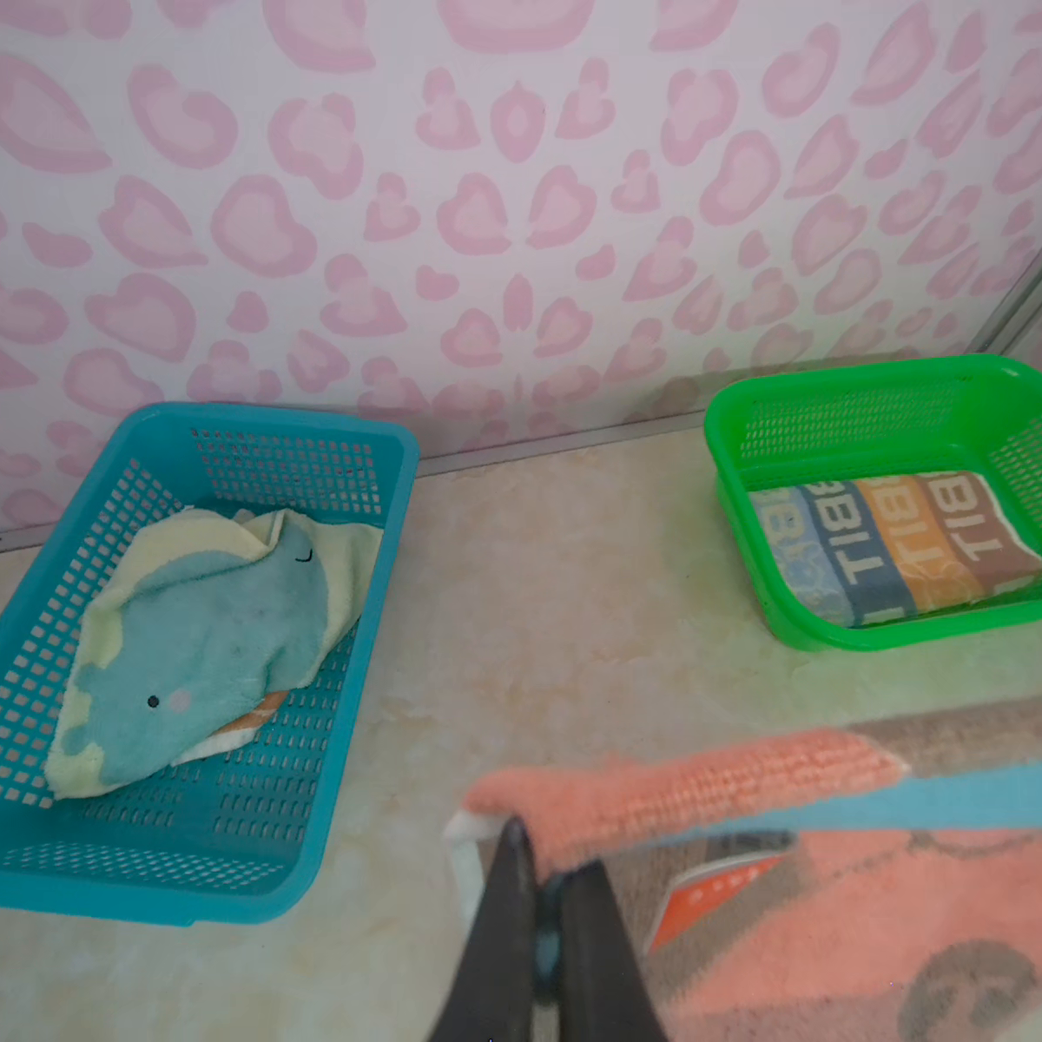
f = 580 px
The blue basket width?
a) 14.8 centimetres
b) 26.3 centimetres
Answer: b
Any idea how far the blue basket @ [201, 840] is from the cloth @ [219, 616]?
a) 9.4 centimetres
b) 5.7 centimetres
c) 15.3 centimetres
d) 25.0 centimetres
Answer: c
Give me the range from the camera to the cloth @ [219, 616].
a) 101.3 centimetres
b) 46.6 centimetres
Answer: b
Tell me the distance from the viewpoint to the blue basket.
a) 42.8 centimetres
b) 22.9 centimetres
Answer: a
